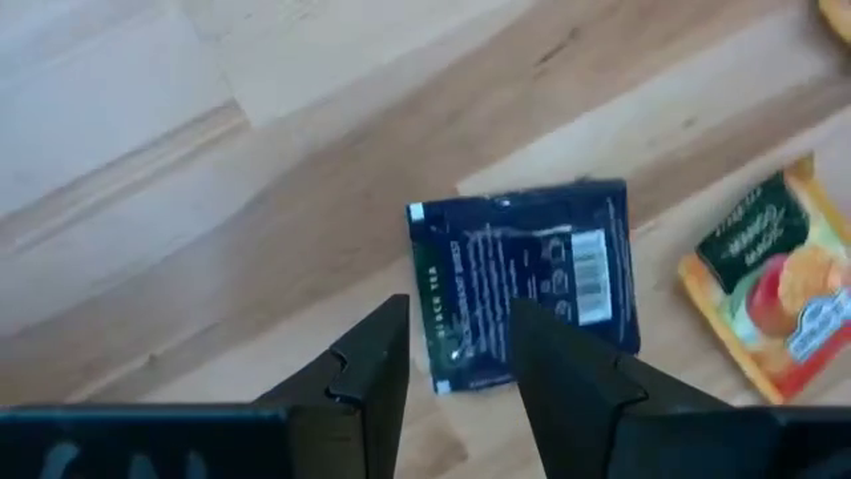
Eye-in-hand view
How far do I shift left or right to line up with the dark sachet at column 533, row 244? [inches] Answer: 1 inch right
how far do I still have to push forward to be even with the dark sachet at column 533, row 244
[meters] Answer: 0.03 meters
